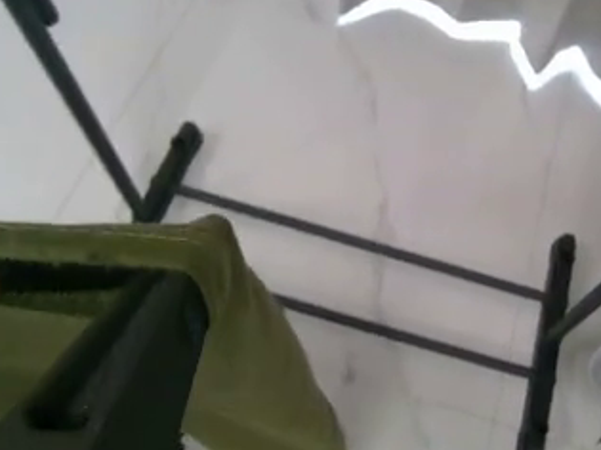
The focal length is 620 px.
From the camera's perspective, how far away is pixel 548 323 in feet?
3.247

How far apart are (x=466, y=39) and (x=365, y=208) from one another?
46.7 centimetres

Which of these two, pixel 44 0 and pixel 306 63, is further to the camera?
pixel 306 63

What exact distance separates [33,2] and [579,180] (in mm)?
925

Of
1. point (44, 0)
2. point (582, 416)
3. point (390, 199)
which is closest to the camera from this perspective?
point (44, 0)

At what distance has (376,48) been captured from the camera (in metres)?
1.289

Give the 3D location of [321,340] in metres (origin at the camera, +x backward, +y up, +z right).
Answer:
(-1.018, -0.189, 0.036)

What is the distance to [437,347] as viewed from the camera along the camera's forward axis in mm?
1002

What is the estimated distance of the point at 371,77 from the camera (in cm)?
125.9

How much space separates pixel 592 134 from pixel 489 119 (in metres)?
0.213

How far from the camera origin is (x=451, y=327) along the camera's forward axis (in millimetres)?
1018

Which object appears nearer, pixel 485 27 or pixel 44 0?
pixel 44 0

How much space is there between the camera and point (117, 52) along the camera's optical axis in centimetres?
130.8

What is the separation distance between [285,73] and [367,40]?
188mm

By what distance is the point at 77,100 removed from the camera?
0.825 meters

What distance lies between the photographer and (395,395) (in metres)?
0.973

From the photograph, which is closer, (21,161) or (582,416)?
(582,416)

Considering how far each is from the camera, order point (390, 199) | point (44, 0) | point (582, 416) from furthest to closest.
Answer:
point (390, 199) > point (582, 416) > point (44, 0)

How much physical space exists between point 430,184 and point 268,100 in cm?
35.8

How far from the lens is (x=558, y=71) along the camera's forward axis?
1.239m

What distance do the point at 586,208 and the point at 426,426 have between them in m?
0.516

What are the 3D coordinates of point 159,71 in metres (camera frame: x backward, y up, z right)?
(-1.284, 0.299, -0.267)

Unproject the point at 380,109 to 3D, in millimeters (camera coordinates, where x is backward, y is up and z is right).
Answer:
(-1224, 229, 160)
